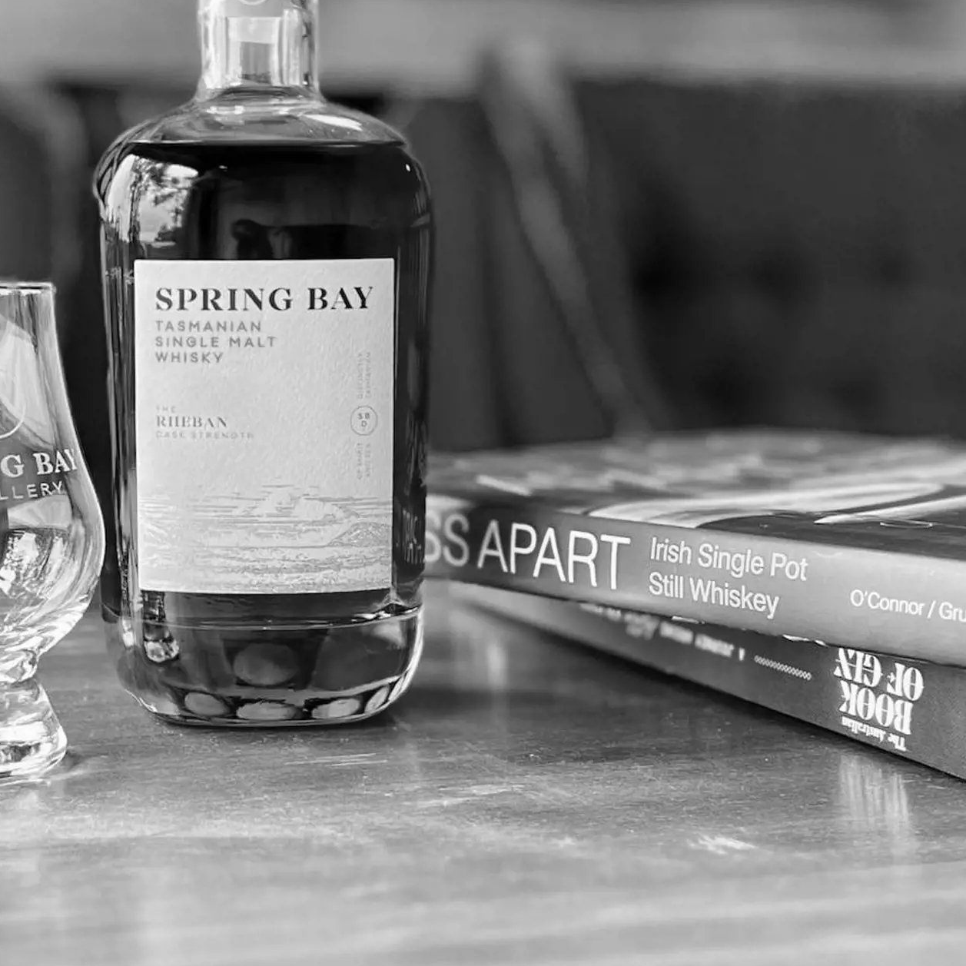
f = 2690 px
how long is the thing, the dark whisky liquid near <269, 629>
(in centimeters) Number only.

15.1

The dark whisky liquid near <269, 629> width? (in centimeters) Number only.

8.1

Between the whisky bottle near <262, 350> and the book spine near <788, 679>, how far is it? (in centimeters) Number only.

16.4

